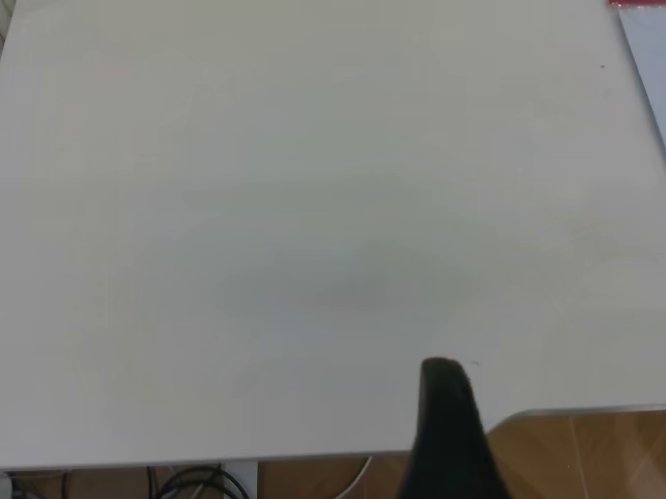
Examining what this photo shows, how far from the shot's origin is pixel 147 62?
23.29 inches

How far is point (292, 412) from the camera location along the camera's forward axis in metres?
0.445

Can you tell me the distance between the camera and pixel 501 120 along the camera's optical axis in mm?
562

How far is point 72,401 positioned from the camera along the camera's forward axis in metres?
0.449

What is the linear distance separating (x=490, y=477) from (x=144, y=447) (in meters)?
0.393

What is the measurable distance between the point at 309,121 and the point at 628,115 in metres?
0.278

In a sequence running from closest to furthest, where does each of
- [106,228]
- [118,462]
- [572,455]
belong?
1. [118,462]
2. [106,228]
3. [572,455]

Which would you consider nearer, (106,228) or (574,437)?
(106,228)

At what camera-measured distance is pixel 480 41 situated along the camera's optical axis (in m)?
0.603

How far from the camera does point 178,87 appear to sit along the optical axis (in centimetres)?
57.8

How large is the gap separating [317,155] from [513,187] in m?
0.166

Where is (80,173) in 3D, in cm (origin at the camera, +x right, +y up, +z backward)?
(-21.6, 7.0, -53.6)

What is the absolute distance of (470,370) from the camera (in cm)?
46.0

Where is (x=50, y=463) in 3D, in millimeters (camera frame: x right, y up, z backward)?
(-193, -138, -430)

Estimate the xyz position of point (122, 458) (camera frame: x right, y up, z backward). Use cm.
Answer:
(-14.6, -13.6, -43.1)

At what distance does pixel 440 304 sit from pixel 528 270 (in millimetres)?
75

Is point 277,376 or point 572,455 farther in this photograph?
point 572,455

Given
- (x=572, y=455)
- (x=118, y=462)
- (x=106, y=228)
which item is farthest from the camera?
(x=572, y=455)

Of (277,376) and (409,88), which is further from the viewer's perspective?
(409,88)

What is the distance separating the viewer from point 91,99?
1.876 feet

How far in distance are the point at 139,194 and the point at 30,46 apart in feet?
0.677

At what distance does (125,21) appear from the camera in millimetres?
615

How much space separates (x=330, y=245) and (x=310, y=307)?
0.180 ft
